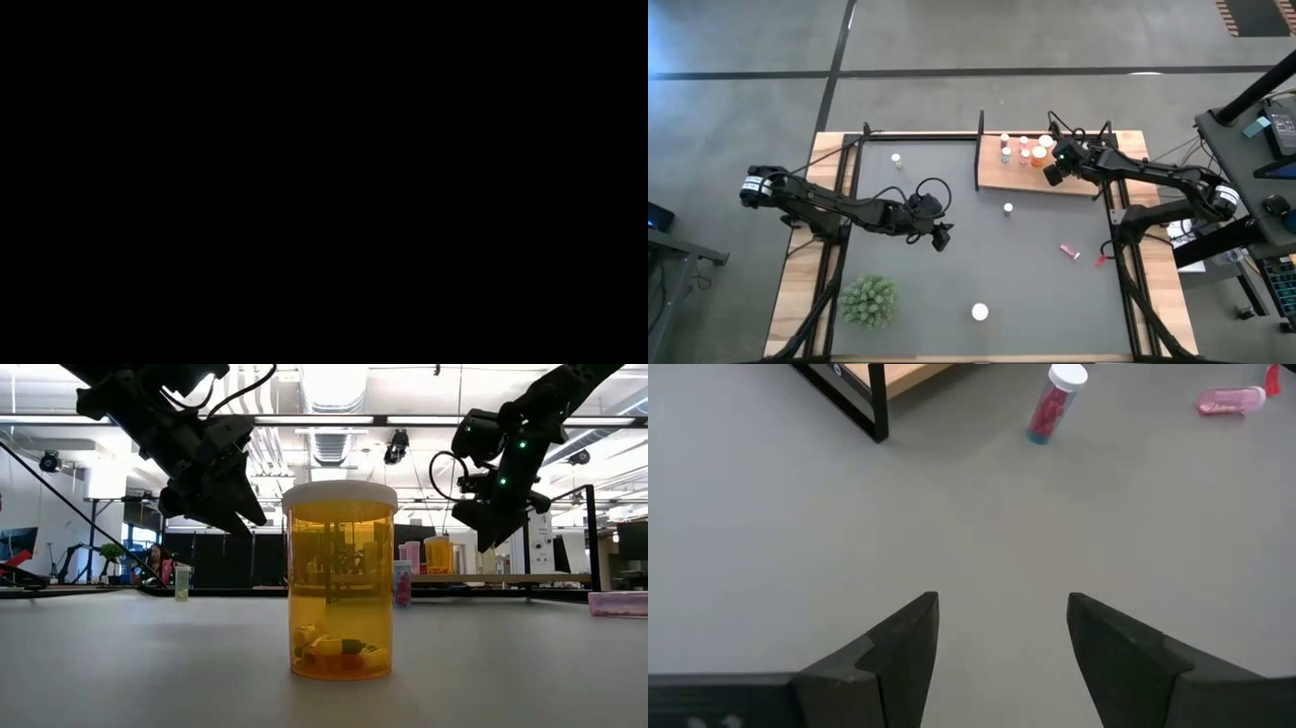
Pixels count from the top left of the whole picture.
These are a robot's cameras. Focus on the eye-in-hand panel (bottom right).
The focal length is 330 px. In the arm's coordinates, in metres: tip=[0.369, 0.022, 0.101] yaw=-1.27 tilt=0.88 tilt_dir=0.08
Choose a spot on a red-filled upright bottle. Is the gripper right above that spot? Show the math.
Red-filled upright bottle: pixel (1053, 403)
Going straight down, the gripper lands at: (953, 658)
Gap right in the picture ≈ 0.060 m
Gap up in the picture ≈ 0.173 m
Picture right, in the arm's axes = (cos(yaw), sin(yaw)) = (cos(-1.27), sin(-1.27)) = (0.296, -0.955)
Picture up, in the arm's axes = (-sin(yaw), cos(yaw)) = (0.955, 0.296)
Move = gap right × picture right + gap up × picture up = 0.060 × (0.296, -0.955) + 0.173 × (0.955, 0.296) = (0.183, -0.006) m
Goal = tip + move = (0.369, 0.022) + (0.183, -0.006) = (0.552, 0.016) m
Distance to move = √(0.183² + (-0.006)²) = 0.183 m
Lined up (within 0.02 m)? 0.183 ≥ 0.02, so no
